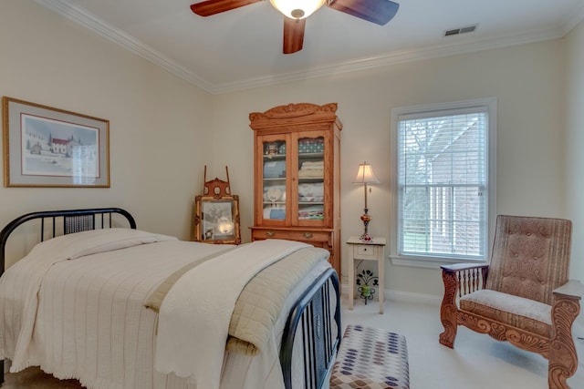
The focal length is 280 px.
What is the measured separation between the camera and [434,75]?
313cm

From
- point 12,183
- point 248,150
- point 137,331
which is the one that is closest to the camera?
point 137,331

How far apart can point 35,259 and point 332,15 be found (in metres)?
2.91

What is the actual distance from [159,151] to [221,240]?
4.30ft

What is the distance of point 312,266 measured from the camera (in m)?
1.71

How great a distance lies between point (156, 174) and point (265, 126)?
4.57 feet

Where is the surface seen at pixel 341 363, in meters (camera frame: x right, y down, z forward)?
(0.26, 0.88, 1.46)

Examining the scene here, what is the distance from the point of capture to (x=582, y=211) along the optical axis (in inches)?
94.3

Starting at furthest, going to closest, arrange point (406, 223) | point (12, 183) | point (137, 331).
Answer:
point (406, 223) > point (12, 183) > point (137, 331)

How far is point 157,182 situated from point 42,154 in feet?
3.70

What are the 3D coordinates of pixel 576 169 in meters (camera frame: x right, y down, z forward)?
(2.52, -0.22, 2.50)

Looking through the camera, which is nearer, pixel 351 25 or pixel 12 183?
pixel 12 183

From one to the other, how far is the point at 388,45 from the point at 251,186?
93.7 inches

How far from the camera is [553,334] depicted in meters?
1.79

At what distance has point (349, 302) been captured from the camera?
3043 millimetres

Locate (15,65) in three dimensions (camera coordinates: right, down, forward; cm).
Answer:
(-205, -96, 209)

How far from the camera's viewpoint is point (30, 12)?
2.17 m

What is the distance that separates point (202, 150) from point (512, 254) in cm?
372

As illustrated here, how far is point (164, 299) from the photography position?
4.02 ft

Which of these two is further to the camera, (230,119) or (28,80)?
(230,119)

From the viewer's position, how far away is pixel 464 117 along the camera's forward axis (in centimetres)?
301

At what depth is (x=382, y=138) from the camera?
11.0ft
